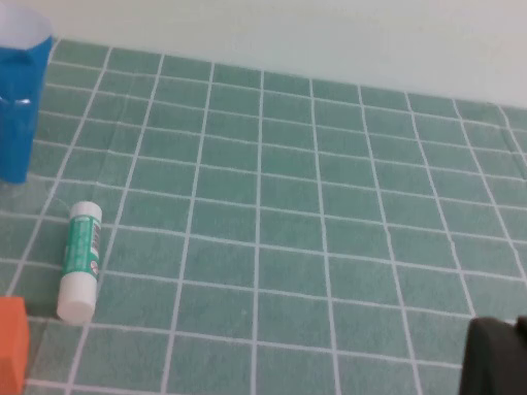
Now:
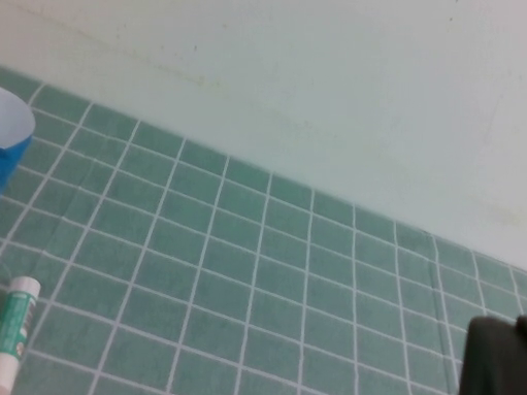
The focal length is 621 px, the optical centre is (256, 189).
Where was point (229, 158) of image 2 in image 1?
[263, 72]
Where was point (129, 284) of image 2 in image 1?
[190, 198]
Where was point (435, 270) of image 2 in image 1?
[509, 135]
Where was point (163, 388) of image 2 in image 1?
[250, 285]
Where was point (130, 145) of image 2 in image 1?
[159, 78]
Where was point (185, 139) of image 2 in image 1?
[213, 63]
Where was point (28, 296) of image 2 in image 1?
[91, 218]
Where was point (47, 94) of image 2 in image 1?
[66, 46]
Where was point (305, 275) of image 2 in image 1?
[371, 162]
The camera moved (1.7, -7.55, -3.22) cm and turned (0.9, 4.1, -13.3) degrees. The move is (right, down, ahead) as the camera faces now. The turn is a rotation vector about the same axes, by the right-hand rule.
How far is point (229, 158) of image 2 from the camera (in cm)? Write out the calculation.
Match in image 1: (263, 72)
Lens distortion: small
With the camera's turn undone = (263, 72) rotated by (-0.9, -4.1, 13.3) degrees = (245, 82)
Shift in y = 82 - 158 = -76 px
Pixels from centre = 82 - 189 = -107 px
Depth = (focal length * move down - pixels from centre * move ahead) / shift = (621 * (-7.55) - (-107) * (-3.22)) / (-76) = (-4688.55 - 344.54) / (-76) = -5033.09 / (-76) = 66.2 cm
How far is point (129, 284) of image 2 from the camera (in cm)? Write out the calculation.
Match in image 1: (190, 198)
Lens distortion: small
With the camera's turn undone = (190, 198) rotated by (-0.9, -4.1, 13.3) degrees = (144, 187)
Shift in y = 187 - 284 = -97 px
Pixels from centre = 187 - 189 = -2 px
Depth = (focal length * move down - pixels from centre * move ahead) / shift = (621 * (-7.55) - (-2) * (-3.22)) / (-97) = (-4688.55 - 6.44) / (-97) = -4694.99 / (-97) = 48.4 cm
